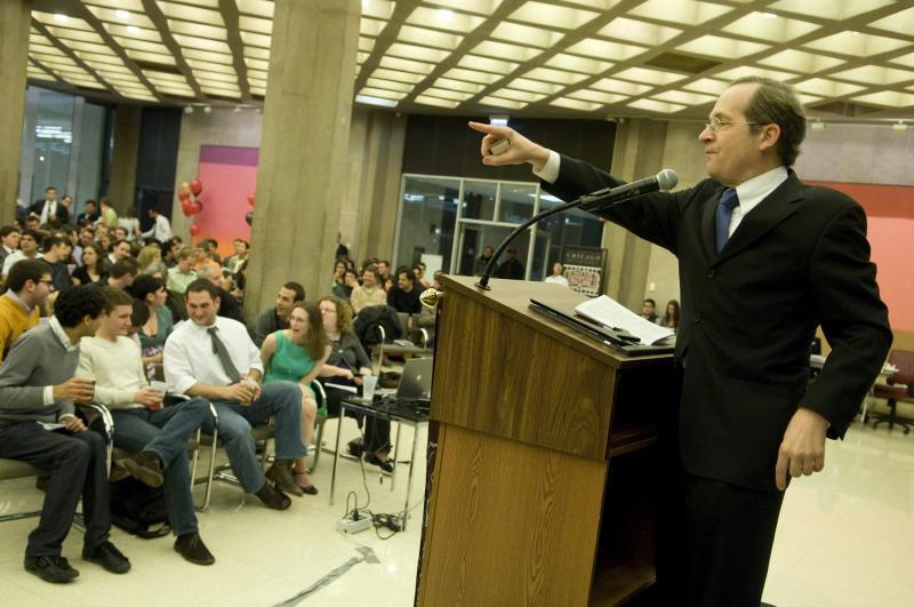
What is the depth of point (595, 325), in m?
2.053
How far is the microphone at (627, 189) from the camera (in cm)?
195.3
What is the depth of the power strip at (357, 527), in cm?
493.8
